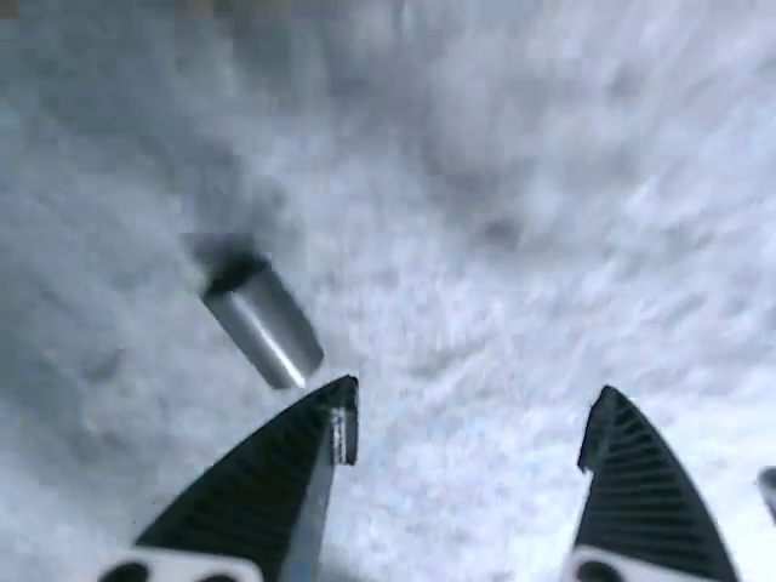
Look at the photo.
What width must the gripper clear to close on the short grey metal cylinder @ column 249, row 300? Use centimetres. Reply in plain English.
Answer: Around 1.9 cm across.
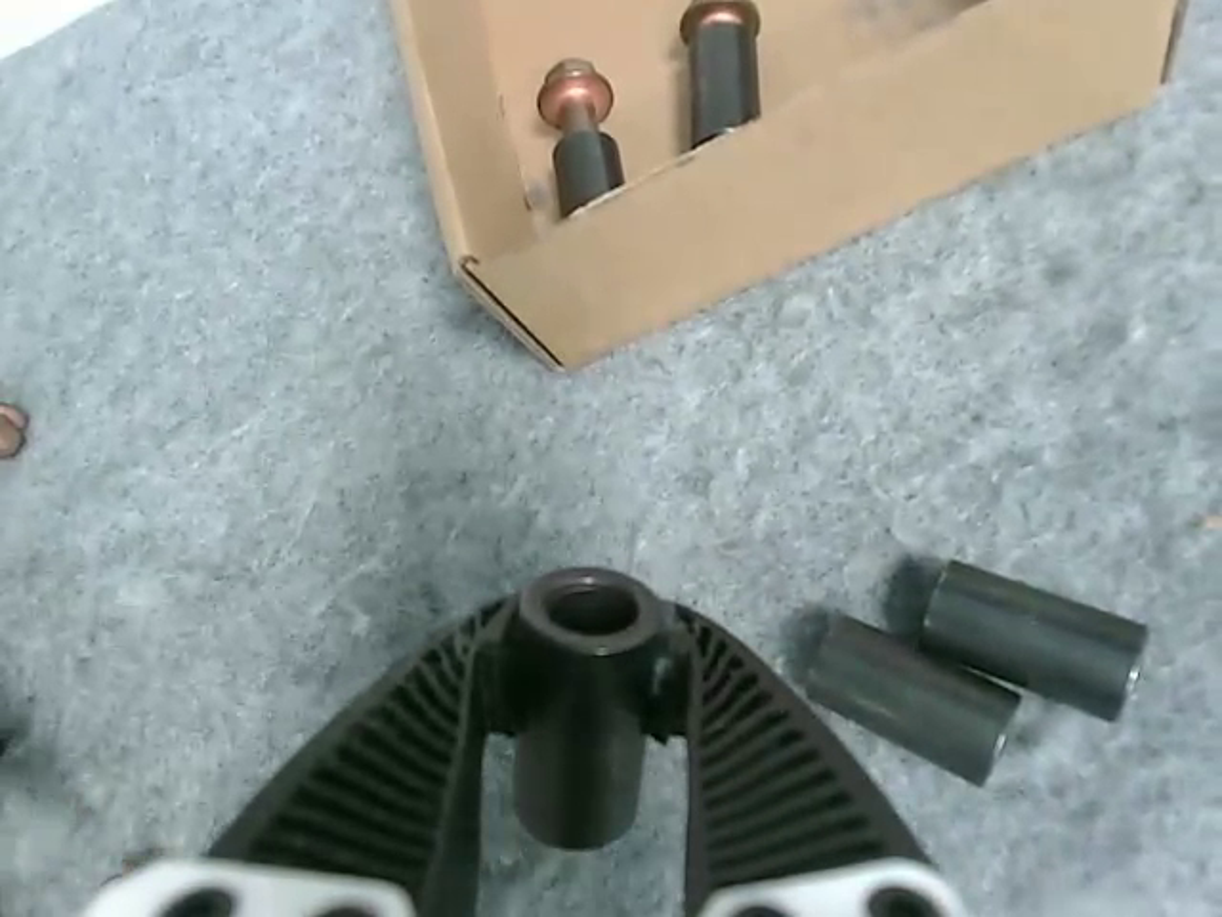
What width must the gripper clear to close on the copper bolt @ column 575, row 94? Use centimetres. Reply in plain English.
Answer: Around 1.9 cm across.
